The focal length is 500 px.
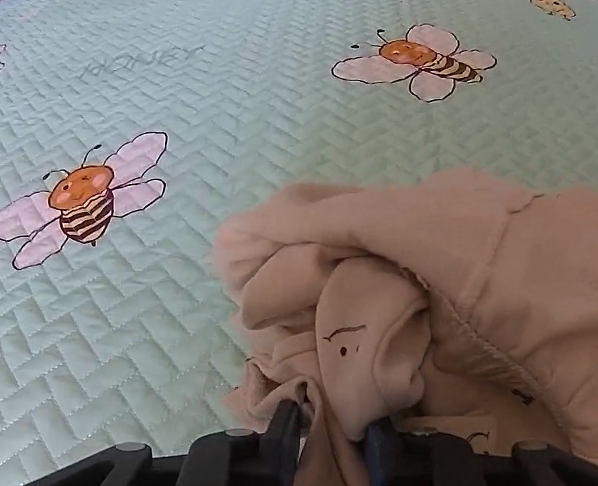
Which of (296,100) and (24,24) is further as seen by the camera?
(24,24)

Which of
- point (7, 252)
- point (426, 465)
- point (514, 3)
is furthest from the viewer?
point (514, 3)

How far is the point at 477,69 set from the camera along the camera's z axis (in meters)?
0.437

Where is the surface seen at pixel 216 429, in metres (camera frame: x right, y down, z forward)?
(-0.036, 0.079, 0.200)

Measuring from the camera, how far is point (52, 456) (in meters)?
0.190

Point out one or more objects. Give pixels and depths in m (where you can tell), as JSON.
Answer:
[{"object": "mint bee-print bedcover", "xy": [135, 307], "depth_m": 0.250}, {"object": "crumpled beige garment", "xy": [571, 291]}]

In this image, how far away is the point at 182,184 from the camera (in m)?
0.319

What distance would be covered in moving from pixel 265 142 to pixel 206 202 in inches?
2.77

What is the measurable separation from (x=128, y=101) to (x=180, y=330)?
253 mm

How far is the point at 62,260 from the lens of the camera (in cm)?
27.7

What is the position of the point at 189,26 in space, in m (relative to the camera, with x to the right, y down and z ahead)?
(-0.126, -0.248, 0.524)

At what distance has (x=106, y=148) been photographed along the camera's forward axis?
1.174ft

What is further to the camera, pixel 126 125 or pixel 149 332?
pixel 126 125

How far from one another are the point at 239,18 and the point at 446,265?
486 millimetres

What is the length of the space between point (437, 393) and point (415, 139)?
0.245m

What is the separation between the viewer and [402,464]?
0.095 metres

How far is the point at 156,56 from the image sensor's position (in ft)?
1.546

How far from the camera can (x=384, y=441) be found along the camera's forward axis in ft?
0.350
